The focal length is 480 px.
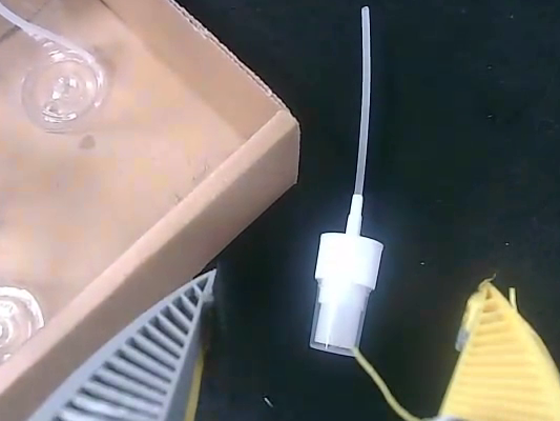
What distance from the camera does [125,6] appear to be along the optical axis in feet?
0.72

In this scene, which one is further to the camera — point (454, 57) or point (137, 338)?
point (454, 57)

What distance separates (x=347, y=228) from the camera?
0.20 metres

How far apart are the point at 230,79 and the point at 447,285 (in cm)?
11.5

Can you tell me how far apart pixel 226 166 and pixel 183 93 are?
0.288 ft

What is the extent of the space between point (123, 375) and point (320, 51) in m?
0.18

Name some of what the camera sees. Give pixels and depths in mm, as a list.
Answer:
- cardboard box [182,236]: 157 mm

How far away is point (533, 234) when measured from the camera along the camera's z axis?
0.638 ft

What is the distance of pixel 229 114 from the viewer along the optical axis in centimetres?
20.8

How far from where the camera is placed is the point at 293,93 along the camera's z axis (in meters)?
0.23

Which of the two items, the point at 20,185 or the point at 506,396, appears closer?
the point at 506,396

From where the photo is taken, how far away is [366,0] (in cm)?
24.1

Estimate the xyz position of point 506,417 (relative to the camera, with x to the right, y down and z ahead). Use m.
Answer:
(0.040, 0.037, 0.085)

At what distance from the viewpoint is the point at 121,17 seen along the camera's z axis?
0.24 meters

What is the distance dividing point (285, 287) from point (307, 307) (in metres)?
0.01

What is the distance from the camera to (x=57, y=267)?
0.20 meters

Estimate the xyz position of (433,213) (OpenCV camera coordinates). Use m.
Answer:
(0.064, 0.001, 0.200)
